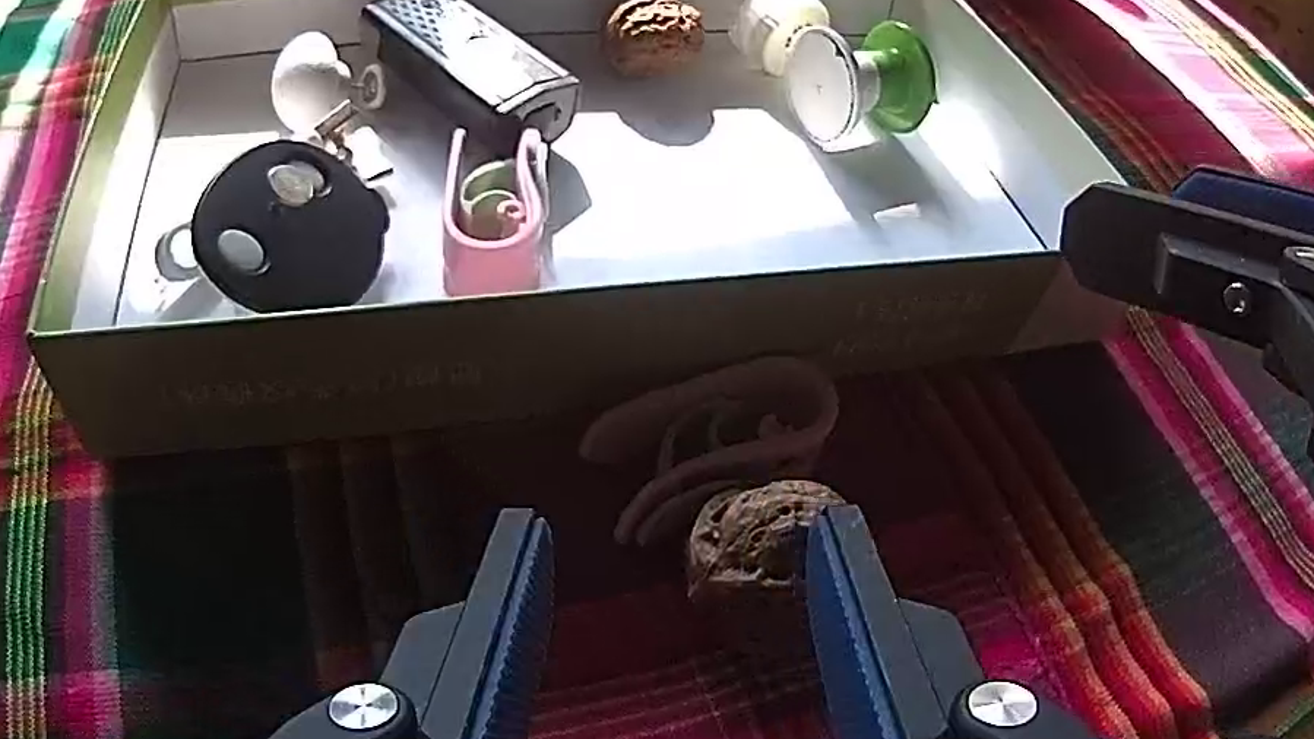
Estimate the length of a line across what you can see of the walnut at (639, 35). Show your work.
Physical span: about 2.9 cm
Edges: (603, 42), (704, 25)
Span in the image = sqrt((704 - 603)^2 + (42 - 25)^2) = 102 px
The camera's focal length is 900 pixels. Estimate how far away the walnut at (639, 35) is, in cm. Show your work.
Distance from the camera = focal length * physical span / span in the image = 900 * 2.9 / 102 = 25.6 cm
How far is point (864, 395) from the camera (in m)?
0.196
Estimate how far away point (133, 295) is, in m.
0.175
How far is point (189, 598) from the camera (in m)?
0.137
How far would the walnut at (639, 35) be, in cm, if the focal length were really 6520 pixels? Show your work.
Distance from the camera = focal length * physical span / span in the image = 6520 * 2.9 / 102 = 185.4 cm
